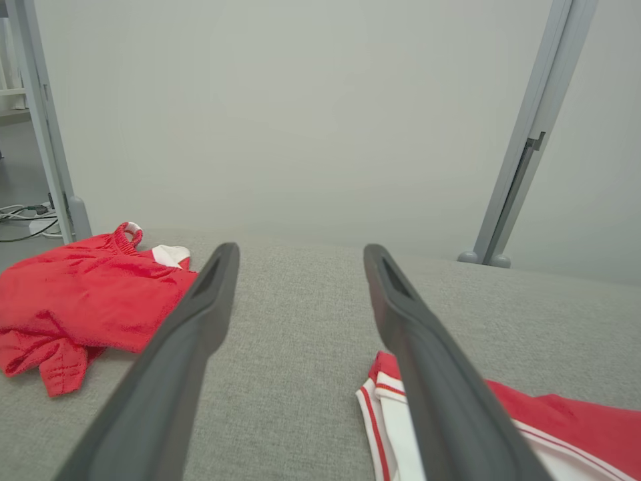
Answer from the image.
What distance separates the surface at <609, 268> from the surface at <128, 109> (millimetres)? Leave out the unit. 1081
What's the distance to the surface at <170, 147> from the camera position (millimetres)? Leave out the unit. 703
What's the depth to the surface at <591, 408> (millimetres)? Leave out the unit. 229
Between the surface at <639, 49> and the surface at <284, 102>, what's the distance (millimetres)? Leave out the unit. 609
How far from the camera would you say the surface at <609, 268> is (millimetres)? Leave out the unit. 690
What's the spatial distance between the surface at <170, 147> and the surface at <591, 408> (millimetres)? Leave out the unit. 775
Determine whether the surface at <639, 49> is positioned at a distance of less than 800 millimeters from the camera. yes
